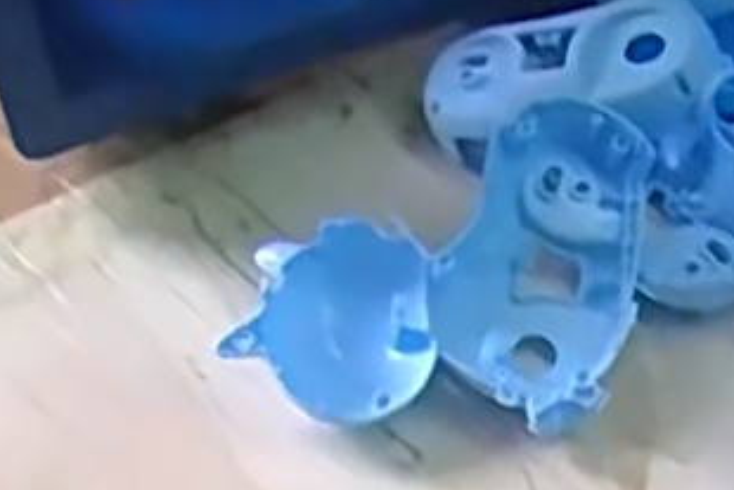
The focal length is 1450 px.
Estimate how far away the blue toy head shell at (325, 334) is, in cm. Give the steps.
Edges: (215, 348), (437, 348)
Actual size ≈ 7.5 cm
Apparent size = 437 - 215 = 222 px
Depth = focal length * actual size / apparent size = 1450 * 7.5 / 222 = 49.0 cm
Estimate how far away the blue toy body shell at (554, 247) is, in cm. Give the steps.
Edges: (609, 108), (492, 399)
Actual size ≈ 11.1 cm
Apparent size = sqrt((609 - 492)^2 + (399 - 108)^2) = 314 px
Depth = focal length * actual size / apparent size = 1450 * 11.1 / 314 = 51.3 cm
